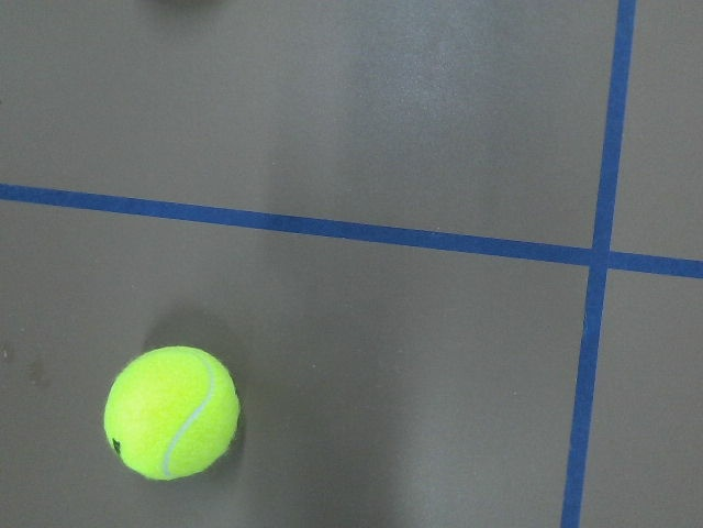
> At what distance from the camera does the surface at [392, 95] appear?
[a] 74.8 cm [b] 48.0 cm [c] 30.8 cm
[c]
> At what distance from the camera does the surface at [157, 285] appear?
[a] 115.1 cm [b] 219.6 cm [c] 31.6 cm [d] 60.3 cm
[c]
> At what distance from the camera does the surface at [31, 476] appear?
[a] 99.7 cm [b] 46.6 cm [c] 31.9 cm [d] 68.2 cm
[c]
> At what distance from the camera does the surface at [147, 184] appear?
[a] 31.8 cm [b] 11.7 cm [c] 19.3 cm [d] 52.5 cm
[a]
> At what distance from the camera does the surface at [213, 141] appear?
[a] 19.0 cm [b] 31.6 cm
[b]
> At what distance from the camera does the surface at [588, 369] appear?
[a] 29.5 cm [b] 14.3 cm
[a]
